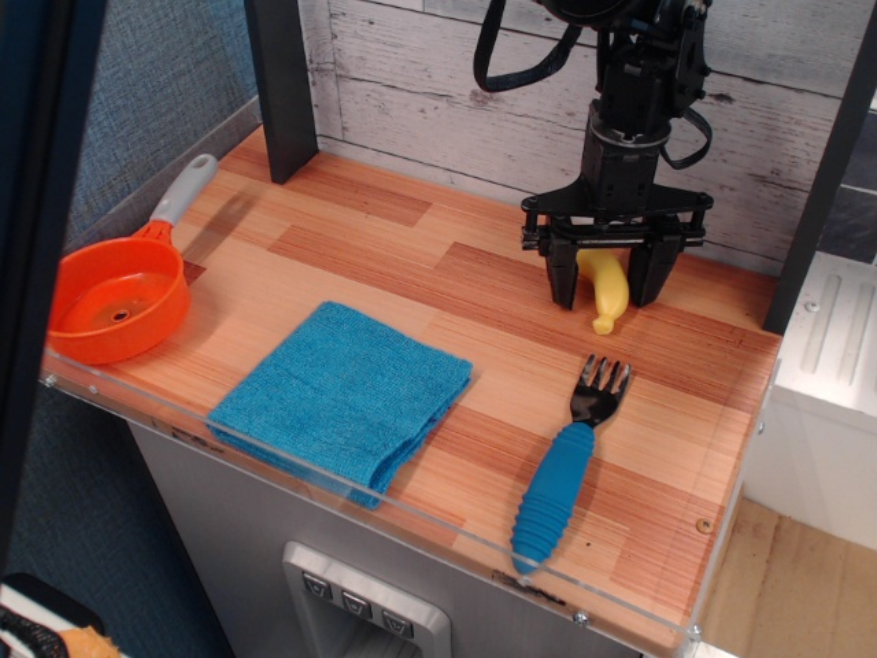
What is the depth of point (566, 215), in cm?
45.7
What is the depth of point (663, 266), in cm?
46.3
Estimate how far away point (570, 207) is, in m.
0.444
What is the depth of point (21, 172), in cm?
14.5
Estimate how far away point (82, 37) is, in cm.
14.5
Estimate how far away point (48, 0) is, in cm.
13.7
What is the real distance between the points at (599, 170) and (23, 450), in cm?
32.8
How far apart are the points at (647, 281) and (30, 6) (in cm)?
38.4
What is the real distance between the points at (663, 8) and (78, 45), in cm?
27.1
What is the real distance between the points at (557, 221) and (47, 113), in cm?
33.6
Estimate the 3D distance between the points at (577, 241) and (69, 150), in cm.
33.3
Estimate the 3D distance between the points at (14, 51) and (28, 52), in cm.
0.2
